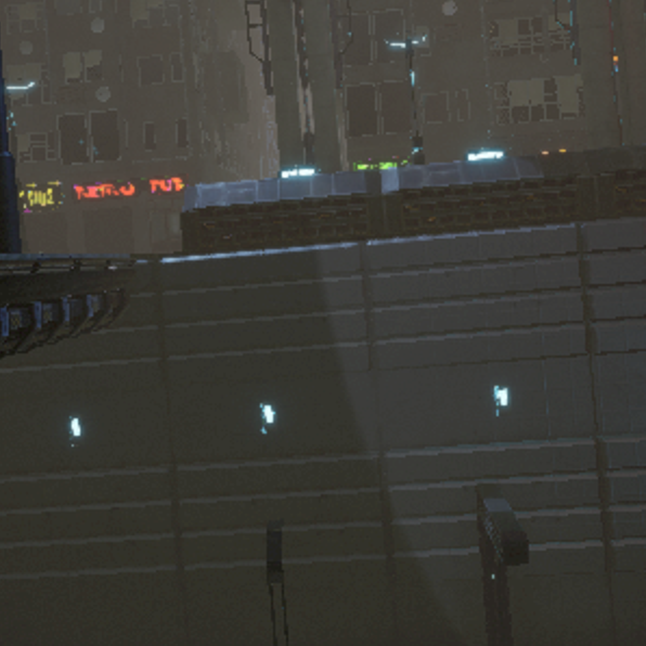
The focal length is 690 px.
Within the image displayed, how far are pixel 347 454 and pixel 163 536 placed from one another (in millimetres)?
5809

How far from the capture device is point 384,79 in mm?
28230

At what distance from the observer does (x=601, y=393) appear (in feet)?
64.9

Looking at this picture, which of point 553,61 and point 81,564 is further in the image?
point 553,61

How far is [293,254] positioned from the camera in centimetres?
1959

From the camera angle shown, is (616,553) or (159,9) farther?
(159,9)

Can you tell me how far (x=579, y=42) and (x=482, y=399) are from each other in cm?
1295

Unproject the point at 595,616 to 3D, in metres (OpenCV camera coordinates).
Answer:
(7.56, 8.01, 20.43)

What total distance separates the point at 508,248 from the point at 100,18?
20882mm

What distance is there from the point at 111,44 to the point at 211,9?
6.13 m

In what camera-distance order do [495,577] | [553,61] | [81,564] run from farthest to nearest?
1. [553,61]
2. [81,564]
3. [495,577]

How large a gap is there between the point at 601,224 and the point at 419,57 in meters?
14.3

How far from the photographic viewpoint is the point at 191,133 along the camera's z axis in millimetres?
30614

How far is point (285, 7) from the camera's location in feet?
75.6

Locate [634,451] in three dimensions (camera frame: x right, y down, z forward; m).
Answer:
(8.54, 3.41, 19.68)

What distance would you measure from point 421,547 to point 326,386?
517cm

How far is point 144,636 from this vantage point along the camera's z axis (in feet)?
69.6

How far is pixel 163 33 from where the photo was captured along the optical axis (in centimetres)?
3020

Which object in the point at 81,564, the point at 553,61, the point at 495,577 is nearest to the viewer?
the point at 495,577

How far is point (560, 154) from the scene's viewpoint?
65.6 feet

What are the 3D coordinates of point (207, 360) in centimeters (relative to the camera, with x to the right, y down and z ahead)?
(-333, 97, 2005)

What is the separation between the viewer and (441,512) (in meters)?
20.1

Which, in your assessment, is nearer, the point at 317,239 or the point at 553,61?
the point at 317,239
